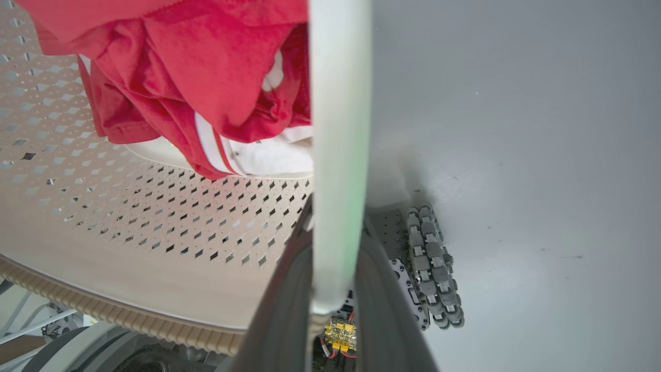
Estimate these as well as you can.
**Question:** Measure the straight-line distance from the surface at (x=389, y=186) to the surface at (x=421, y=153). Use a full sentence.
**Answer:** A string stretched from the surface at (x=389, y=186) to the surface at (x=421, y=153) would measure 3.5 inches.

**Question:** Which one is less deep in the scene, the surface at (x=413, y=109) or the surface at (x=541, y=352)? Use a full sentence.
**Answer:** In the comparison between the surface at (x=413, y=109) and the surface at (x=541, y=352), the closer to the camera is the surface at (x=413, y=109).

**Question:** Depth of the surface at (x=472, y=20) from the viewer? Use a full sentence.
**Answer:** The picture puts the surface at (x=472, y=20) at a depth of 14.0 inches.

**Question:** What's the camera's distance to the surface at (x=421, y=153)? Use a full sentence.
**Answer:** Relative to the camera, the surface at (x=421, y=153) sits at a depth of 17.9 inches.

**Question:** Now find how far the surface at (x=581, y=126) is from the surface at (x=561, y=34). Use a full sentence.
**Answer:** A string stretched from the surface at (x=561, y=34) to the surface at (x=581, y=126) would measure 5.4 inches.

**Question:** Farther one, the surface at (x=389, y=186) or the surface at (x=561, y=34)? Use a full sentence.
**Answer:** Checking the surface at (x=389, y=186) against the surface at (x=561, y=34), the farther from the camera turns out to be the surface at (x=389, y=186).

**Question:** What's the range from the camera to the surface at (x=581, y=126)? Use a full sentence.
**Answer:** The distance between the lens and the surface at (x=581, y=126) is 14.7 inches.

